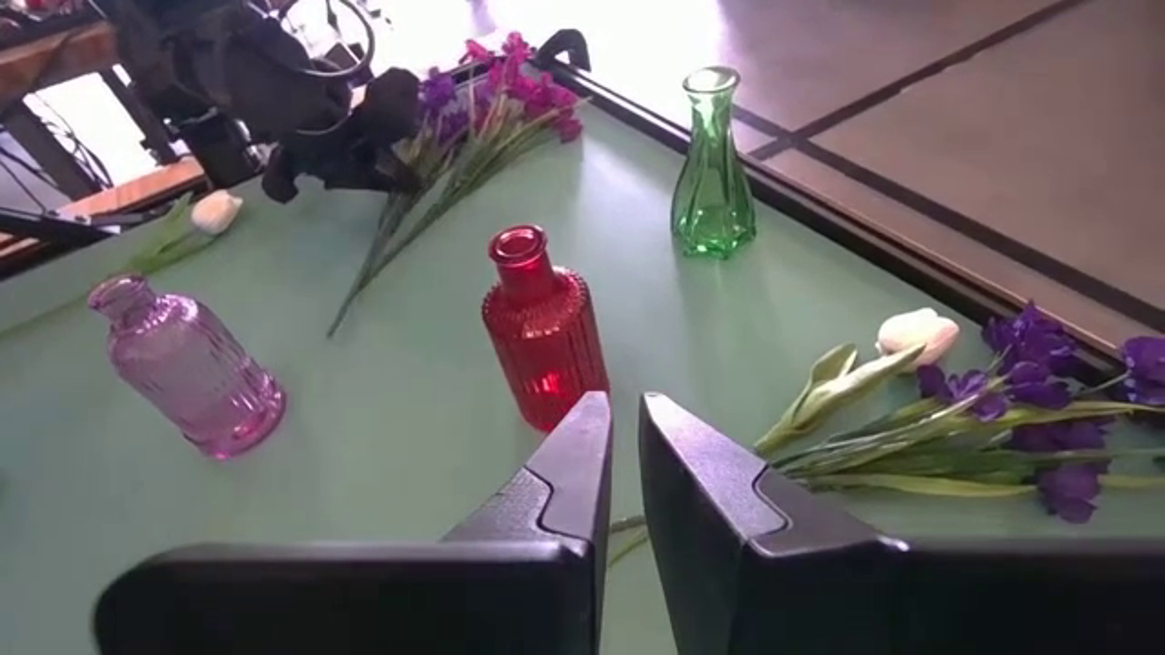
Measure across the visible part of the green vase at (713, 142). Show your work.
Actual size ≈ 13.4 cm
Endpoints: (713, 68), (713, 257)
Apparent size = 257 - 68 = 189 px
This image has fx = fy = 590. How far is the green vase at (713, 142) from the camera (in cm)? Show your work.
Distance from the camera = focal length · actual size / apparent size = 590 · 13.4 / 189 = 41.8 cm
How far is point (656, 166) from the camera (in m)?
0.547
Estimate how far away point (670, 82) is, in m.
2.588
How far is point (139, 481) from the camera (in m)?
0.394
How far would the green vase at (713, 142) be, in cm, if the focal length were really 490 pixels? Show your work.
Distance from the camera = focal length · actual size / apparent size = 490 · 13.4 / 189 = 34.7 cm
